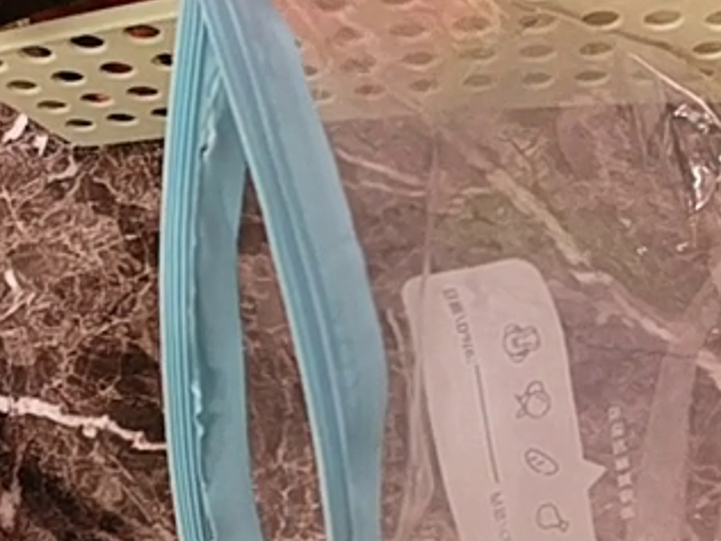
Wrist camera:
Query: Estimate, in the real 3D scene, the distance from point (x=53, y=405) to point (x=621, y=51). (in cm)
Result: 19.1 cm or so.
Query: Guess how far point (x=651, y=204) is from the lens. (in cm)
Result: About 18.8 cm.
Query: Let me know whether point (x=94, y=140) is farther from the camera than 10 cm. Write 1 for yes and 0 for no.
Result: 1
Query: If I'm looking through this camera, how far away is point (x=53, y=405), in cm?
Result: 22.9 cm from the camera.
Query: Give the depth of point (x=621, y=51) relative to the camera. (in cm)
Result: Around 17.4 cm.
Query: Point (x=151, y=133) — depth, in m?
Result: Roughly 0.231 m.
